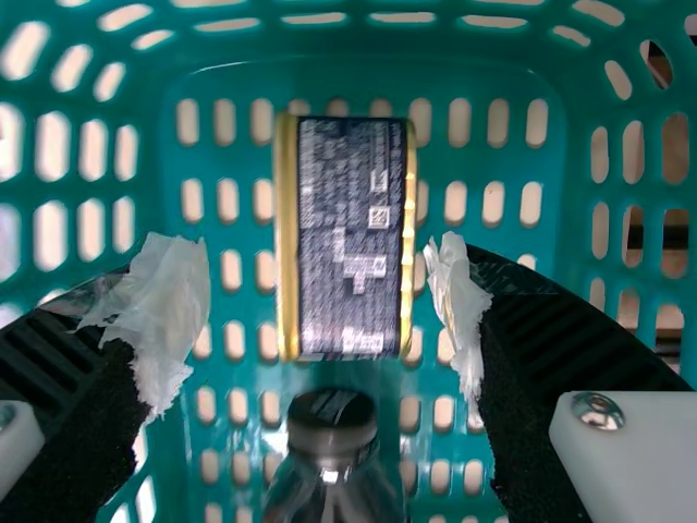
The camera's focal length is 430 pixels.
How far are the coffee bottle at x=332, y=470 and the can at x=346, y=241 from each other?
95 millimeters
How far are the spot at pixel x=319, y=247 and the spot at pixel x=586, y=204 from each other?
120 millimeters
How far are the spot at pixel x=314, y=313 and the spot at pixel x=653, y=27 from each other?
149 millimeters
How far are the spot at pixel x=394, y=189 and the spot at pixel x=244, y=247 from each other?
92 millimeters
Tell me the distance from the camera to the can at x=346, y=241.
155 millimeters
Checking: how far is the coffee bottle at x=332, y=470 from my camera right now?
173 millimeters
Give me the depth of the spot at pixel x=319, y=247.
156 millimeters
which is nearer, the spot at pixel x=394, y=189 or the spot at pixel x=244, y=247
the spot at pixel x=394, y=189
